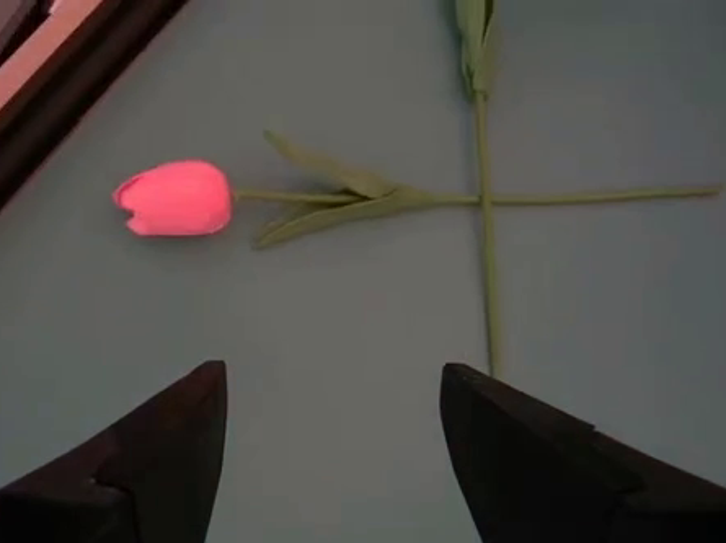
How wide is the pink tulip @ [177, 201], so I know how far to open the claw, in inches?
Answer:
Around 1.3 in across.
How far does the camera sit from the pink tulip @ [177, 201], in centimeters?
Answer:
It's 23.0 cm away.
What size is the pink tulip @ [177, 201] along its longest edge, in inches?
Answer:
Best guess, 2.0 in.
